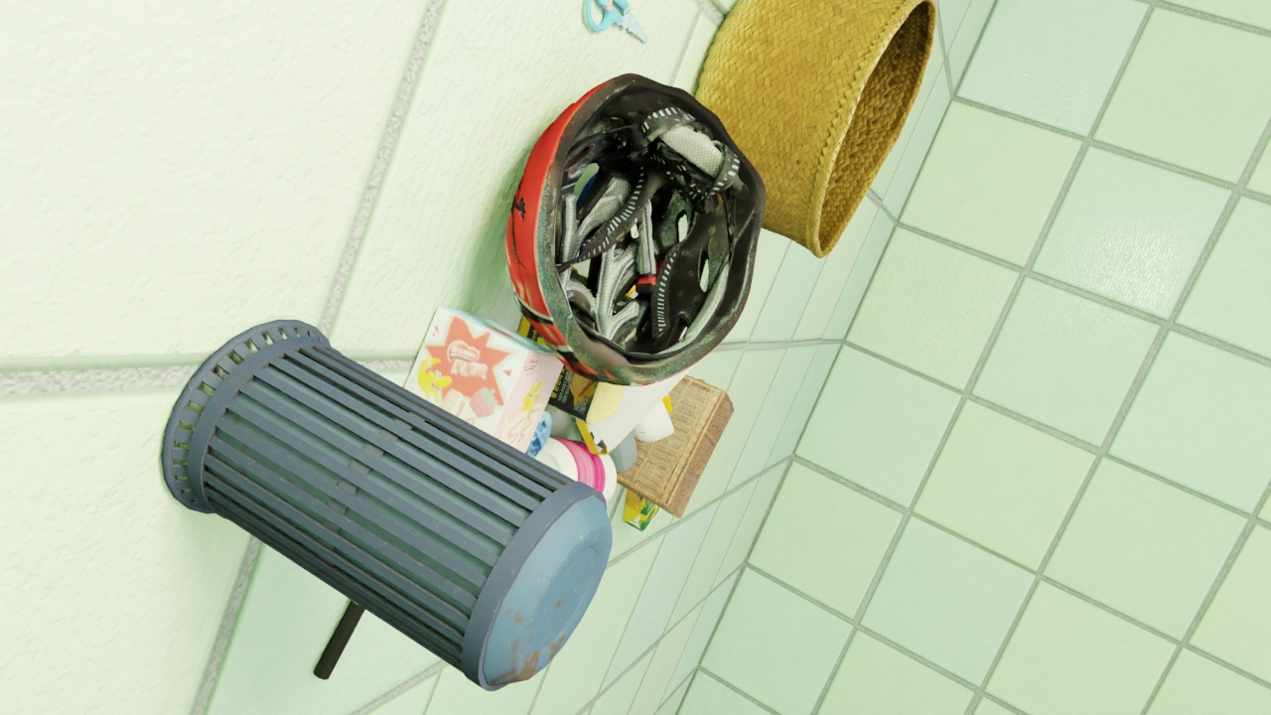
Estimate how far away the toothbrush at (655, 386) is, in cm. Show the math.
Edge pixels: (651, 273), (658, 402)
Physical size parallel to the image plane ≈ 15.9 cm
Size in the image = √((658 - 651)² + (402 - 273)²) = 129 px
Focal length ≈ 910 px
Distance = focal length × physical size / size in the image = 910 × 15.9 / 129 = 112.2 cm
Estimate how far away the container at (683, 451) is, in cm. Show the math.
Edge pixels: (709, 384), (647, 500)
Physical size parallel to the image plane ≈ 19.1 cm
Size in the image = √((709 - 647)² + (500 - 384)²) = 132 px
Distance = focal length × physical size / size in the image = 910 × 19.1 / 132 = 131.7 cm
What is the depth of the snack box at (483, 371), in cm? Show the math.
Edge pixels: (419, 348), (546, 406)
Physical size parallel to the image plane ≈ 11.7 cm
Size in the image = √((546 - 419)² + (406 - 348)²) = 140 px
Distance = focal length × physical size / size in the image = 910 × 11.7 / 140 = 76.0 cm
